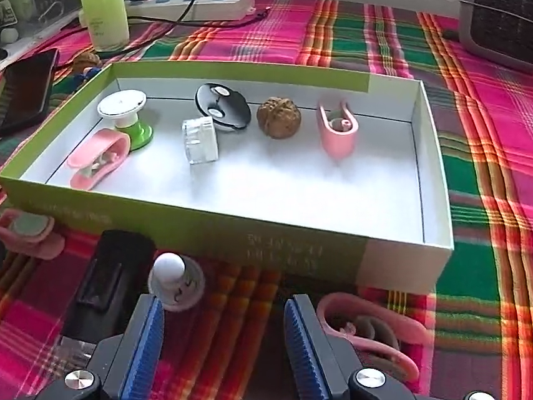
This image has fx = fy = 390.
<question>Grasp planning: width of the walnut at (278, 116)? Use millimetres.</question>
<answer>About 28 mm across.</answer>
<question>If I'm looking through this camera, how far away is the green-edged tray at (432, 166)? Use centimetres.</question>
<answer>18.5 cm from the camera.</answer>
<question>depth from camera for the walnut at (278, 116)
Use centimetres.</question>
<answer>Roughly 23.3 cm from the viewpoint.</answer>
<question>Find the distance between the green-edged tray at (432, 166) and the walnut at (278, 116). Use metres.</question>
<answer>The distance is about 0.099 m.</answer>
